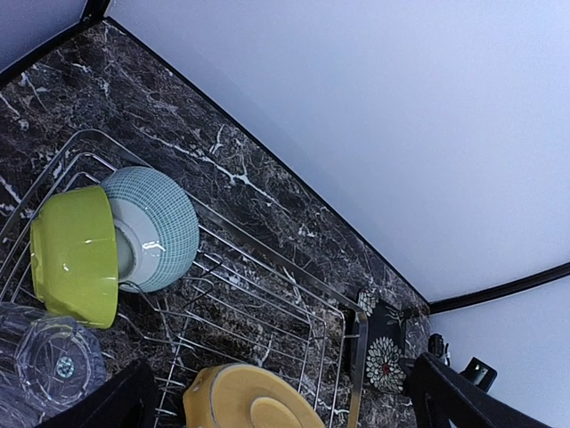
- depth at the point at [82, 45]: 334 mm.
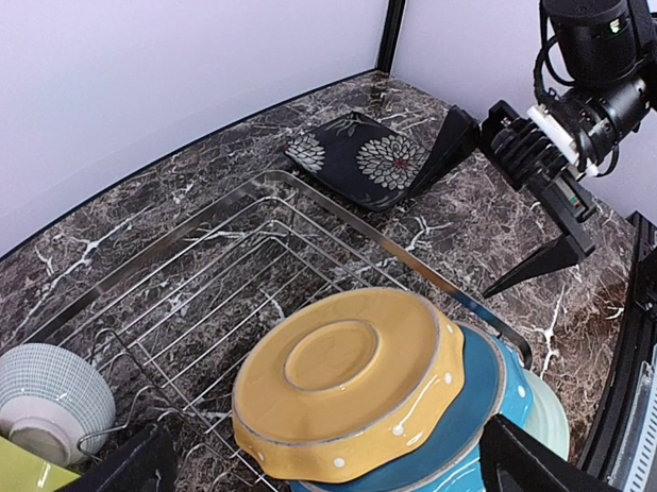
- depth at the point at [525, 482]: 64 mm.
